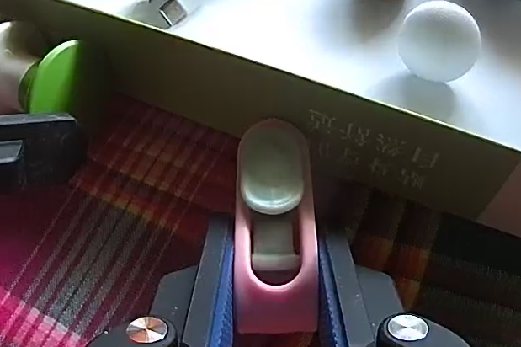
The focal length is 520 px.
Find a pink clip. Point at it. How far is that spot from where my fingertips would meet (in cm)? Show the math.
Where the fingertips would meet: at (273, 242), depth: about 12.9 cm
Pink clip: at (274, 201), depth: about 11.1 cm
Ahead = object depth - fingertip depth = 11.1 - 12.9 = -1.8 cm
Right of the fingertips: about 0.0 cm
Down from the fingertips: about -1.4 cm
Total distance = sqrt(ahead^2 + right^2 + down^2) = sqrt((-1.8)^2 + 0.0^2 + (-1.4)^2) = 2.3 cm
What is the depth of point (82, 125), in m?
0.13
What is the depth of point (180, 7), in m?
0.18
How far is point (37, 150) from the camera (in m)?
0.12
